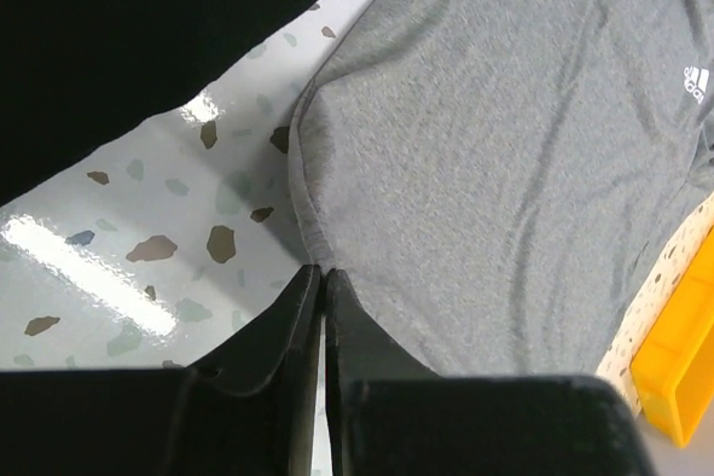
Checking alignment with the grey cloth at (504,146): does the arm go left or right? Reply in plain English. Answer: I'm going with right.
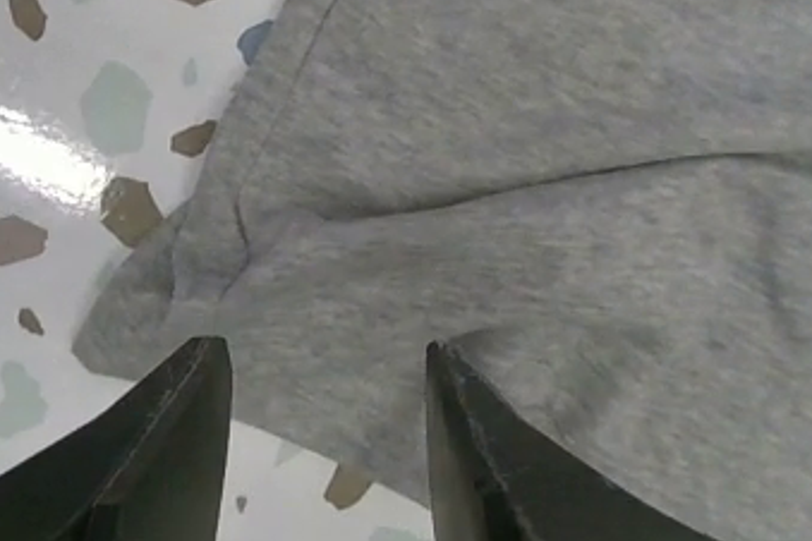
Checking alignment with the grey fabric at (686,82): does the arm go left or right? Reply in plain English. Answer: I'm going with right.
